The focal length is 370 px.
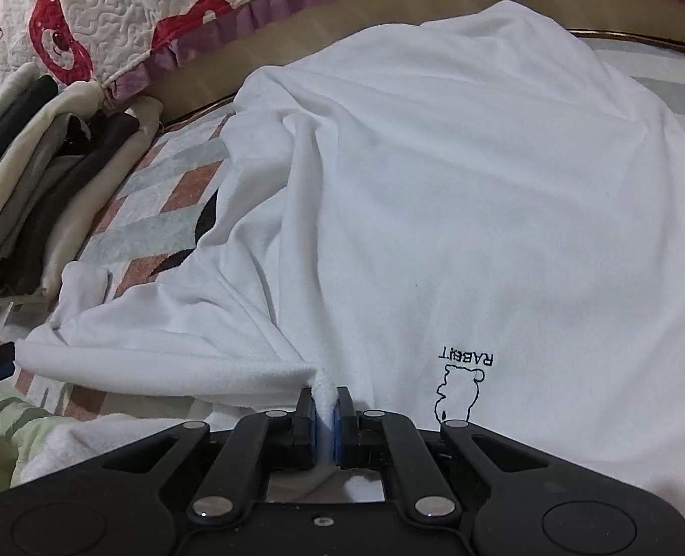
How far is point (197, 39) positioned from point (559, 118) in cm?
49.6

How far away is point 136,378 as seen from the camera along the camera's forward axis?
6.45 inches

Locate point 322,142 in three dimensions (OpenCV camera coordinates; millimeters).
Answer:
(-16, -116, 306)

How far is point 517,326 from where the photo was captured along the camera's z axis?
160 millimetres

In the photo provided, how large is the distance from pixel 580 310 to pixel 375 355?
0.335ft

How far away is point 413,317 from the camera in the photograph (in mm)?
184

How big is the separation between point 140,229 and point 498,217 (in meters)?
0.388

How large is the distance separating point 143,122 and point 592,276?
689 millimetres

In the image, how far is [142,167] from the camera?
21.22 inches

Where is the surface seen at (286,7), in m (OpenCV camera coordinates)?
(-0.067, -0.367, 0.404)

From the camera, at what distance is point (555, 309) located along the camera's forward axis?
155 millimetres

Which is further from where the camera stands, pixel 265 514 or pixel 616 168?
pixel 616 168

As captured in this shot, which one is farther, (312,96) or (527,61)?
(312,96)

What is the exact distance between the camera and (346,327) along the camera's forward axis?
0.611ft

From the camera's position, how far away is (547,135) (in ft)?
0.702

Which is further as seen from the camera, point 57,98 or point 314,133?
point 57,98

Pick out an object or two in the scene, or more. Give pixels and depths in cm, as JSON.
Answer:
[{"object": "white T-shirt", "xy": [454, 206], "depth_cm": 21.3}]

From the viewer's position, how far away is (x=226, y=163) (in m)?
0.395
